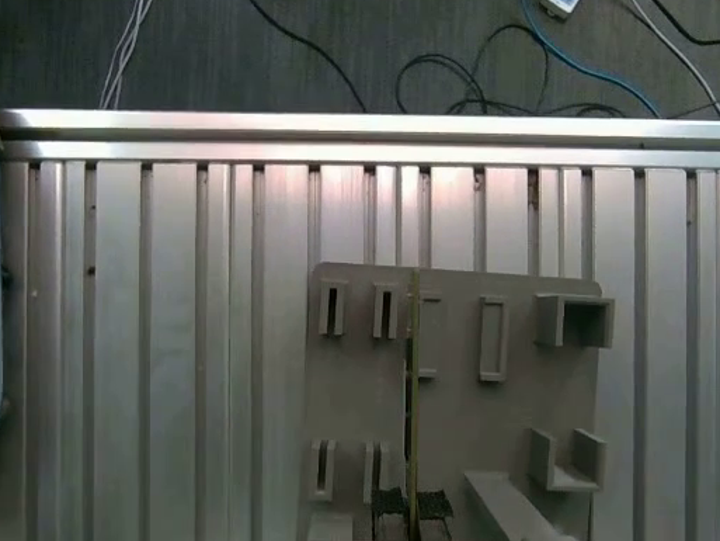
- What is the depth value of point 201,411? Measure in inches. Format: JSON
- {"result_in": 15.5}
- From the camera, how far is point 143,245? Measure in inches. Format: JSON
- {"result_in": 15.9}
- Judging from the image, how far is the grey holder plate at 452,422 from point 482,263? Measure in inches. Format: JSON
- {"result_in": 4.5}
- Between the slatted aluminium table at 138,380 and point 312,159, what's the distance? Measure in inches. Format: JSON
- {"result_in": 7.9}
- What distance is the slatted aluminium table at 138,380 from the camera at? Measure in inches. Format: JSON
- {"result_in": 15.5}
